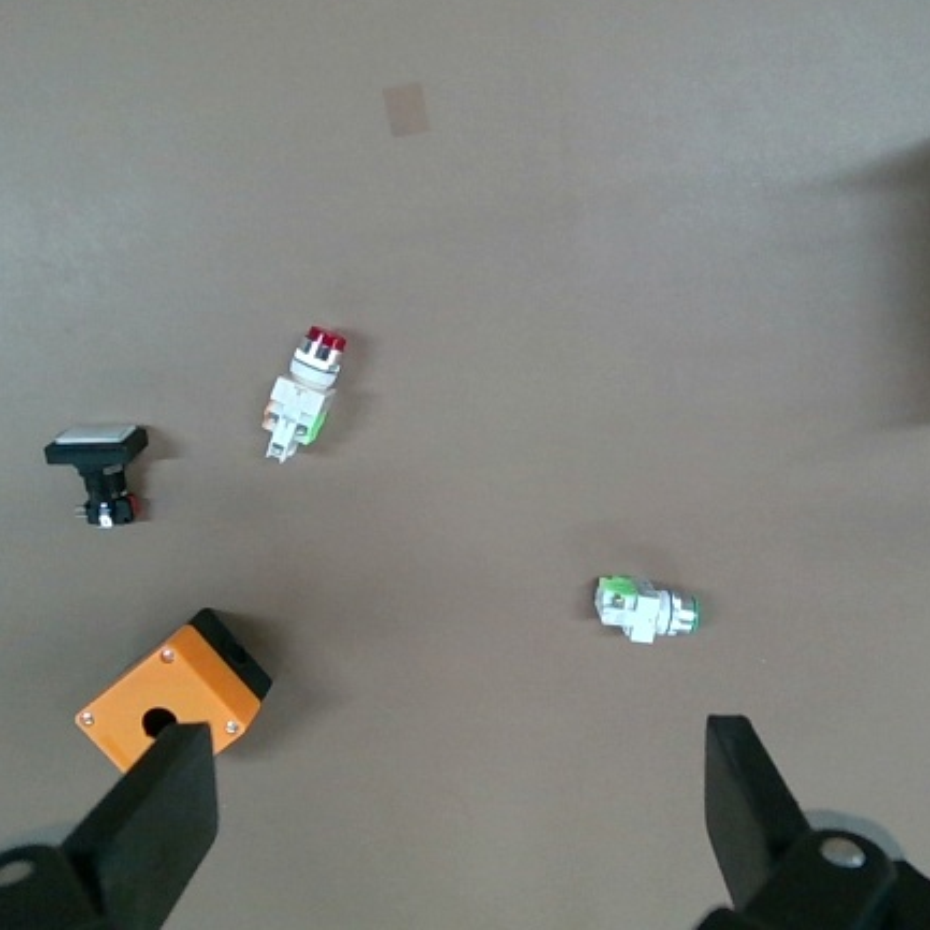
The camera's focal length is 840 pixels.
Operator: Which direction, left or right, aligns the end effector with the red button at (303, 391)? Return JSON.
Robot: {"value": "left"}
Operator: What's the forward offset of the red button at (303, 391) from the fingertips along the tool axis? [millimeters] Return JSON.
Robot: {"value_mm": 343}
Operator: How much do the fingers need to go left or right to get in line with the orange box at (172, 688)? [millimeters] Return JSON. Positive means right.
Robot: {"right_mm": -194}
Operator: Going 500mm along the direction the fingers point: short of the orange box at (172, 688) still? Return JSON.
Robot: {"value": false}
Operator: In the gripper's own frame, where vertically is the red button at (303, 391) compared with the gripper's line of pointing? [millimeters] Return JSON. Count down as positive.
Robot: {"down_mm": -52}
